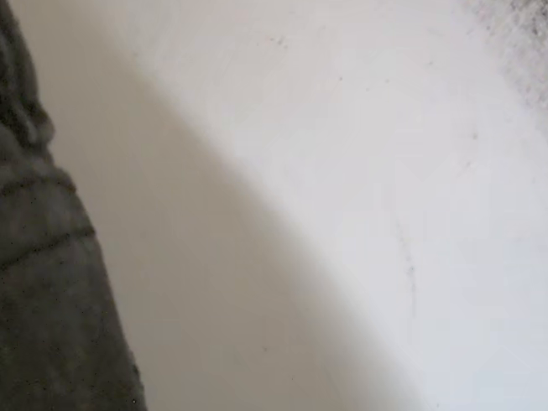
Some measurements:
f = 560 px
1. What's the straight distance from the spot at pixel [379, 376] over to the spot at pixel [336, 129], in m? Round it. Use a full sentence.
The 3D distance between the spot at pixel [379, 376] and the spot at pixel [336, 129] comes to 0.09 meters.
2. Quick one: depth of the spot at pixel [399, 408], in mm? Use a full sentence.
The estimated depth of the spot at pixel [399, 408] from the camera is 225 millimeters.
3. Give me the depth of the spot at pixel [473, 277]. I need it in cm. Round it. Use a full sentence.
The spot at pixel [473, 277] appears at a camera distance of 24 centimeters.
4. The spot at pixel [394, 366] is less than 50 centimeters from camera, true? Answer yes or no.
Yes
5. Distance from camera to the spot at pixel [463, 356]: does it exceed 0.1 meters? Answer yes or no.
Yes
